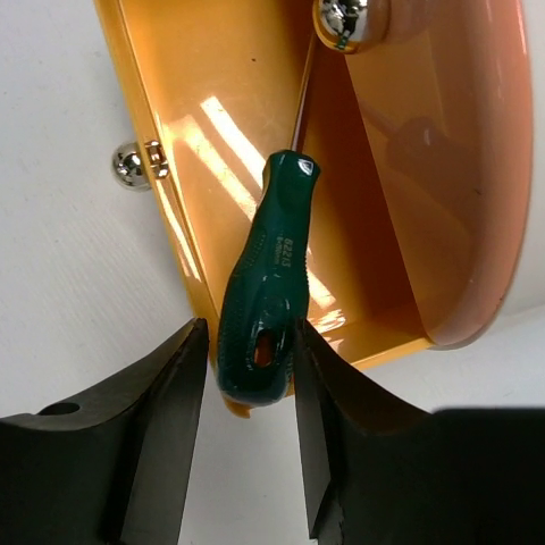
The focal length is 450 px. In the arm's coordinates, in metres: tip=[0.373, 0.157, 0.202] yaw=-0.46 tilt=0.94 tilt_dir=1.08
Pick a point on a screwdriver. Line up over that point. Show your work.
Screwdriver: at (266, 292)
Where the gripper would land: (249, 328)
Gap right in the picture ≈ 0.005 m
Gap up in the picture ≈ 0.013 m
Picture right, in the arm's axes = (cos(yaw), sin(yaw)) = (cos(-0.46), sin(-0.46)) = (0.896, -0.444)
Picture up, in the arm's axes = (-sin(yaw), cos(yaw)) = (0.444, 0.896)
Move = gap right * picture right + gap up * picture up = 0.005 * (0.896, -0.444) + 0.013 * (0.444, 0.896) = (0.010, 0.009) m
New position = tip + move = (0.373, 0.157) + (0.010, 0.009) = (0.383, 0.166) m
Length of the move = sqrt(0.010^2 + 0.009^2) = 0.013 m
Lined up before moving (within 0.02 m)? 0.013 < 0.02, so yes
